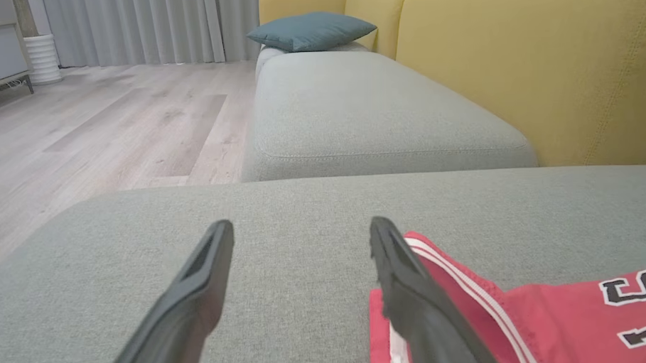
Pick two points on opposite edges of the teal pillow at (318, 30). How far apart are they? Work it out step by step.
Real size ≈ 64.7 cm
Endpoints: (248, 34), (375, 28)
Apparent size = √((375 − 248)² + (34 − 28)²) = 127 px
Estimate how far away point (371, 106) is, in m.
0.745
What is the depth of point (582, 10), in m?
0.585
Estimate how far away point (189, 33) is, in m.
3.400
